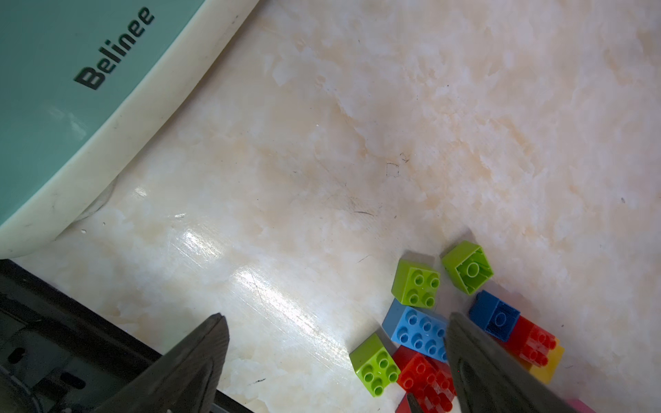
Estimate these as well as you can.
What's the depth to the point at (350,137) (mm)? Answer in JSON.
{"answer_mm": 195}

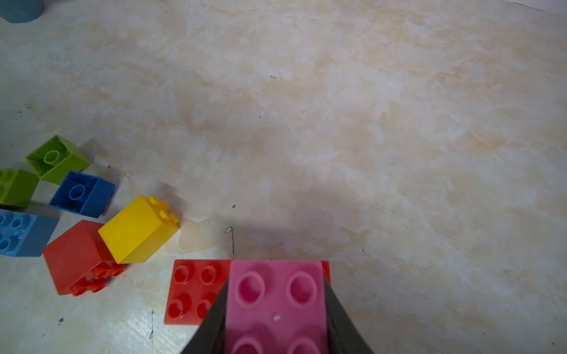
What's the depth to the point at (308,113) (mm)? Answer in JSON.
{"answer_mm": 231}

